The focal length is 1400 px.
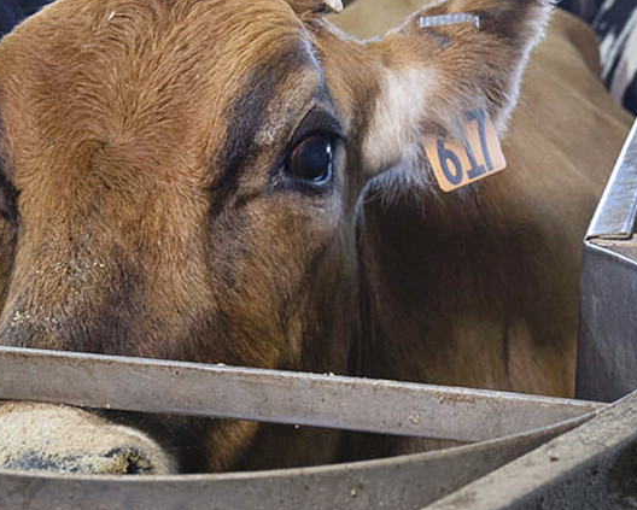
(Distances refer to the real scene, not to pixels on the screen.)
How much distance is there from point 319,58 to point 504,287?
90cm

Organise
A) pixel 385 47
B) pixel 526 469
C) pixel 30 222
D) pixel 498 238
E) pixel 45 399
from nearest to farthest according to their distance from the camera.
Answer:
pixel 526 469 < pixel 45 399 < pixel 30 222 < pixel 385 47 < pixel 498 238

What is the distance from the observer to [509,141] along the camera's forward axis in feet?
10.5

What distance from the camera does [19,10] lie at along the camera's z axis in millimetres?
3348

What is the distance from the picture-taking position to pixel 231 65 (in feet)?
6.32

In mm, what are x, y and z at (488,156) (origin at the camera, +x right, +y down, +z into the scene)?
(298, -174, 2465)

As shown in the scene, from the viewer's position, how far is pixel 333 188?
2.05 meters

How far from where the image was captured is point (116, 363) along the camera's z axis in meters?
1.29

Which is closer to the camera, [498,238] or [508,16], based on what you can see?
[508,16]

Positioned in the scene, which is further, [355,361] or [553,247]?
[553,247]

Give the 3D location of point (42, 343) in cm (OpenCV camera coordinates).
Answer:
(-31, 10, 157)

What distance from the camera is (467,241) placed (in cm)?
283

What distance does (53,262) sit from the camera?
1.69 meters

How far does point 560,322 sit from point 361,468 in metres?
1.99

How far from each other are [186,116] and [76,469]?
72 centimetres

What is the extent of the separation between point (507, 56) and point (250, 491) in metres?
1.56

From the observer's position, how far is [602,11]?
5379 mm

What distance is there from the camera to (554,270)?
296 centimetres

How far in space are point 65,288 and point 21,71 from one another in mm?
425

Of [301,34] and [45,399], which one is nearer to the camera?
[45,399]

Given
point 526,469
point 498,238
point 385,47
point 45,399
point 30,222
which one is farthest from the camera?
point 498,238

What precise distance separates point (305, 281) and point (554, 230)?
3.83 feet

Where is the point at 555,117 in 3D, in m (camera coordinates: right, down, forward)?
(0.61, -0.35, 3.61)
